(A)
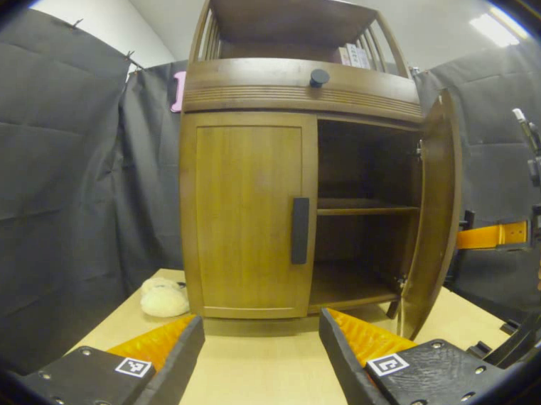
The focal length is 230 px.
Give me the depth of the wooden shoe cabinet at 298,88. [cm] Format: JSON {"estimate_cm": 39.7}
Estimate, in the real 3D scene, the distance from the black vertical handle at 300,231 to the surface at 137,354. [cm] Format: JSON {"estimate_cm": 36.1}
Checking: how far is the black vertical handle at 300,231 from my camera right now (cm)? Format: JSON {"estimate_cm": 41.6}
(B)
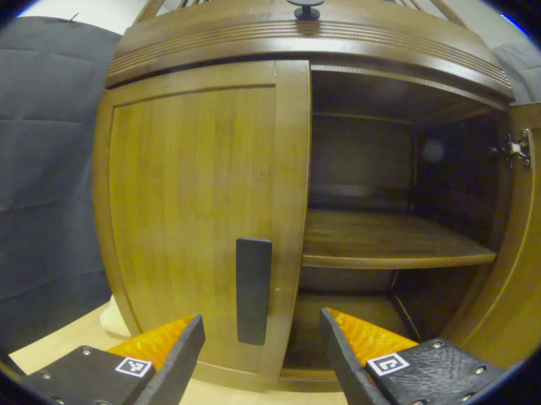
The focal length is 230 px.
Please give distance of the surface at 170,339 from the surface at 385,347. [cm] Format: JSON {"estimate_cm": 11.8}
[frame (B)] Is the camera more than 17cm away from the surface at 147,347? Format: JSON {"estimate": false}
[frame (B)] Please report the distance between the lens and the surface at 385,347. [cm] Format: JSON {"estimate_cm": 8.3}
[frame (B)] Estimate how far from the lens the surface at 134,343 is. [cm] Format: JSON {"estimate_cm": 8.3}
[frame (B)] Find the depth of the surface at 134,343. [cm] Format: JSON {"estimate_cm": 8.5}
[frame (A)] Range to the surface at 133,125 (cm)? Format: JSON {"estimate_cm": 103.2}
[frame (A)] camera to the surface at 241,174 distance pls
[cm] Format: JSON {"estimate_cm": 41.9}
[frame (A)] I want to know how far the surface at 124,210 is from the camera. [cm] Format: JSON {"estimate_cm": 103.4}
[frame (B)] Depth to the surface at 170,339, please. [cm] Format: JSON {"estimate_cm": 9.8}
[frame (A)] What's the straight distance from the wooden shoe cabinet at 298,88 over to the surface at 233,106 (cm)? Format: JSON {"estimate_cm": 13.4}
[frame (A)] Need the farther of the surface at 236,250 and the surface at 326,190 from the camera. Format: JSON {"estimate": "surface at 326,190"}
